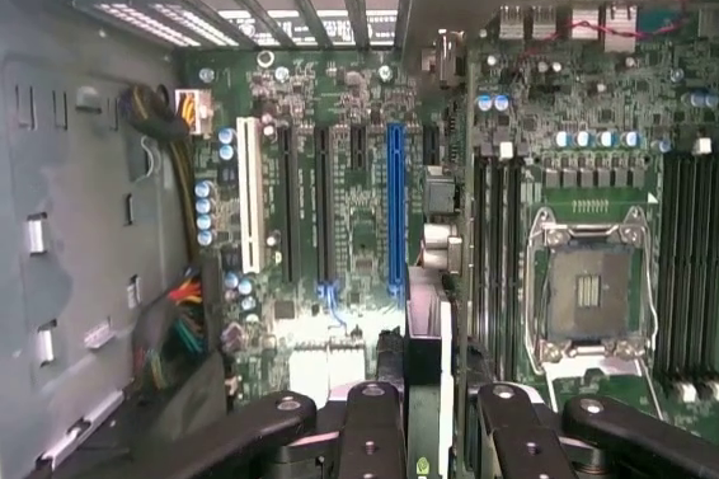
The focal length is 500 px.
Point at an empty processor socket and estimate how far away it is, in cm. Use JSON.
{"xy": [588, 287], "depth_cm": 30.2}
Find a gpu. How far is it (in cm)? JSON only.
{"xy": [424, 360], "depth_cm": 12.4}
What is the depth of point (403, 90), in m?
0.285
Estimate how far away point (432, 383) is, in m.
0.123
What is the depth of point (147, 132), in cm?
22.3
